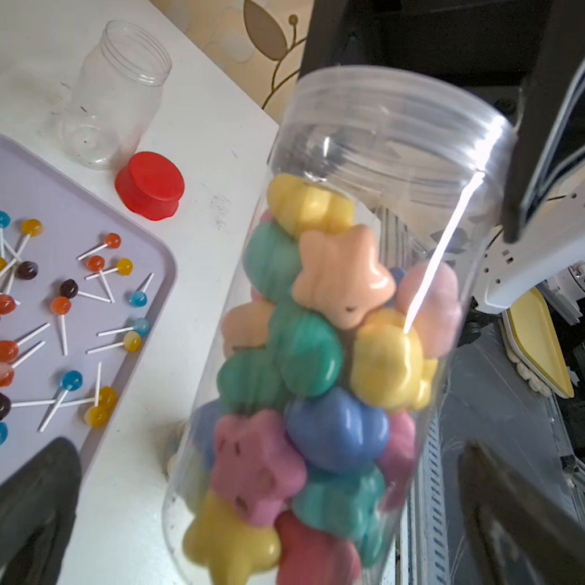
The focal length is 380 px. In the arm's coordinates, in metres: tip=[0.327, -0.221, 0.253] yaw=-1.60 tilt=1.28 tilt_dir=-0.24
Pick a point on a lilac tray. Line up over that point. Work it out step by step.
Lilac tray: at (55, 181)
Spot straight below the gripper: (270, 458)
Offset right in the image ≈ -0.097 m
Offset up in the image ≈ 0.266 m
Image right, in the arm's axes = (cos(yaw), sin(yaw)) = (cos(-1.60), sin(-1.60)) = (-0.029, -1.000)
Image up, in the arm's axes = (-sin(yaw), cos(yaw)) = (1.000, -0.029)
Move = offset right * image right + offset up * image up = -0.097 * (-0.029, -1.000) + 0.266 * (1.000, -0.029) = (0.269, 0.089) m
Goal = tip + move = (0.327, -0.221) + (0.269, 0.089) = (0.596, -0.132) m
Length of the move = sqrt(0.269^2 + 0.089^2) = 0.283 m
Lined up before the move (within 0.02 m)? 0.283 >= 0.02, so no
